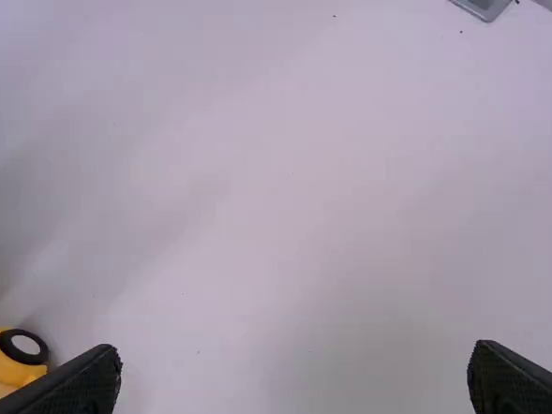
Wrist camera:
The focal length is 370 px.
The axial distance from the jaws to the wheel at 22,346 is 8.9 centimeters.
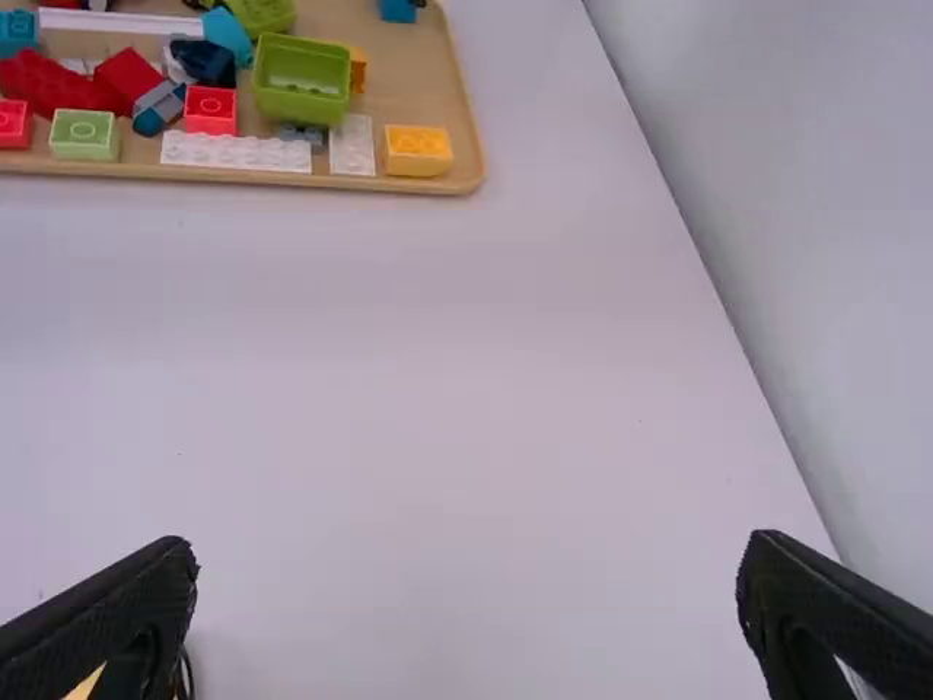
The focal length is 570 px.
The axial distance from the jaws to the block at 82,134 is 31.0 centimeters.
